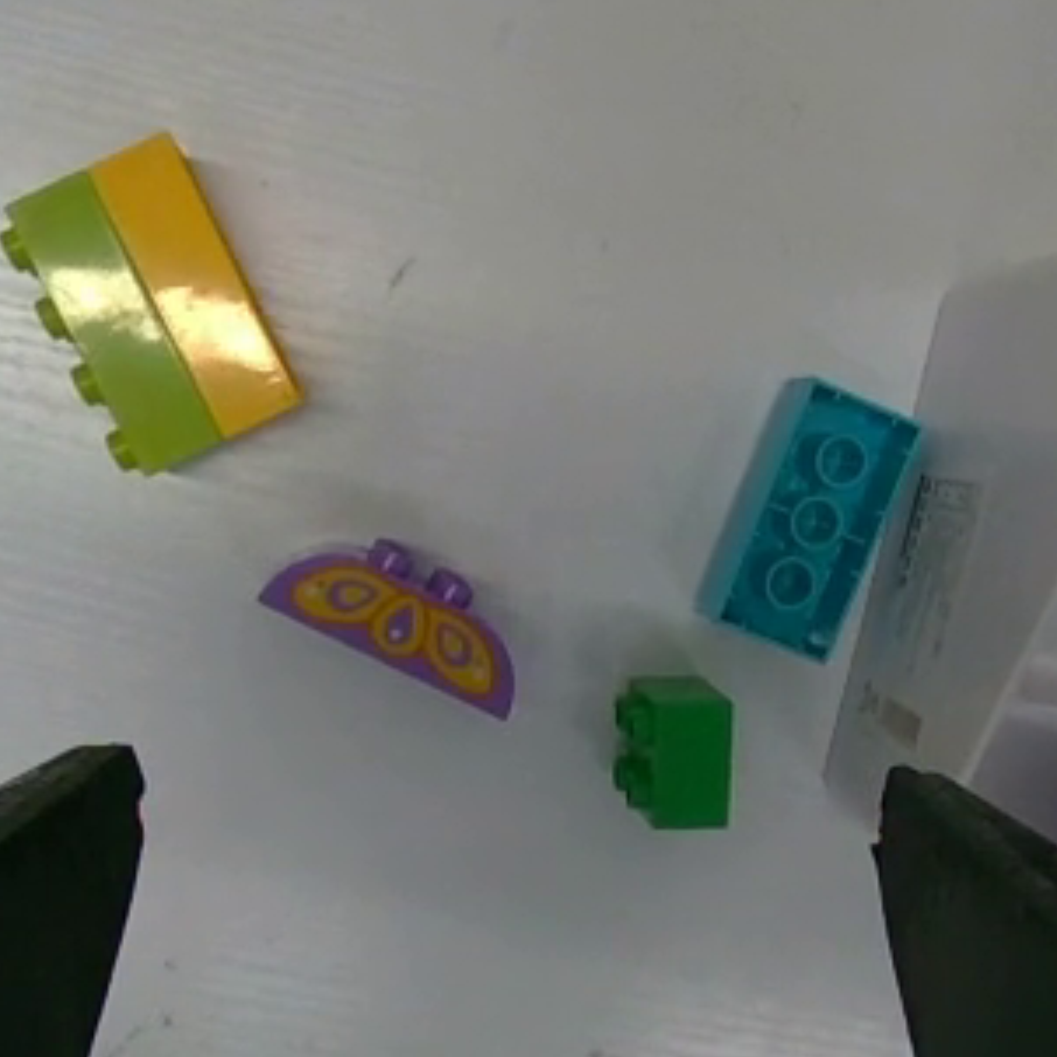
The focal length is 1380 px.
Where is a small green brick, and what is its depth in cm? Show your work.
Location: (677, 719)
Edges: (621, 750), (730, 754)
Size in the image = sqrt((730 - 621)^2 + (754 - 750)^2) = 109 px
True size ≈ 2.8 cm
Distance = focal length * true size / size in the image = 1380 * 2.8 / 109 = 35.4 cm
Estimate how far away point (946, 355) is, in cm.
34.3
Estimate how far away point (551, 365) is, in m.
0.341
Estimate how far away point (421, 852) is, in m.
0.356
